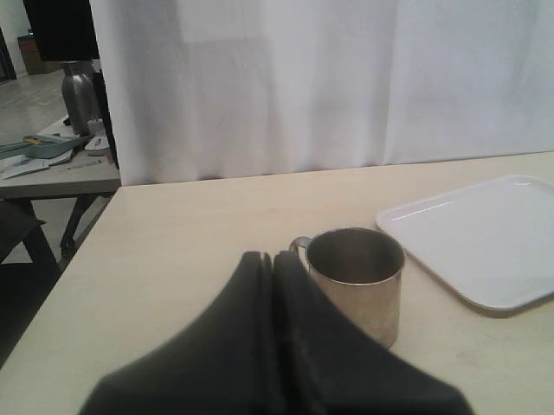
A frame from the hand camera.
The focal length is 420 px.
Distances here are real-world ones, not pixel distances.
- distance from pixel [162, 117] to pixel [469, 369]: 50.0 centimeters
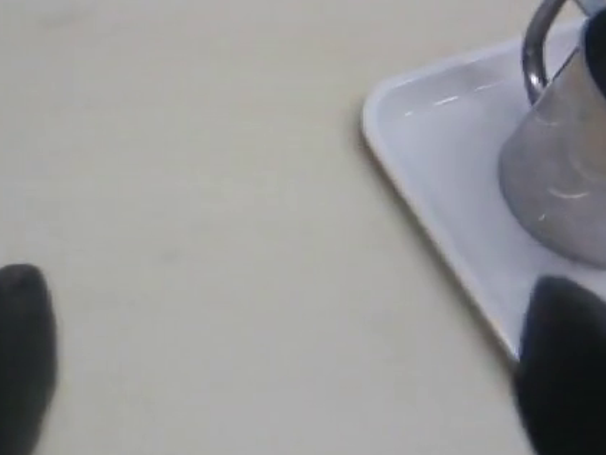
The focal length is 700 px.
- distance from pixel [461, 431] to pixel [240, 415]: 7.9 centimeters
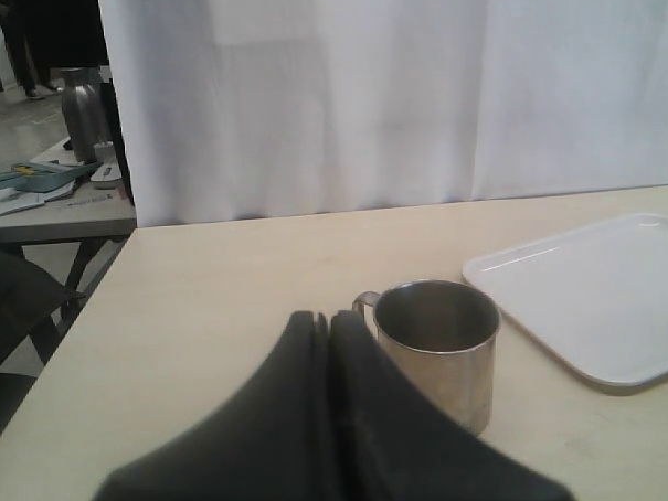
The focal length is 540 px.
- distance from pixel [352, 234] to pixel [212, 356]: 24.0 centimeters
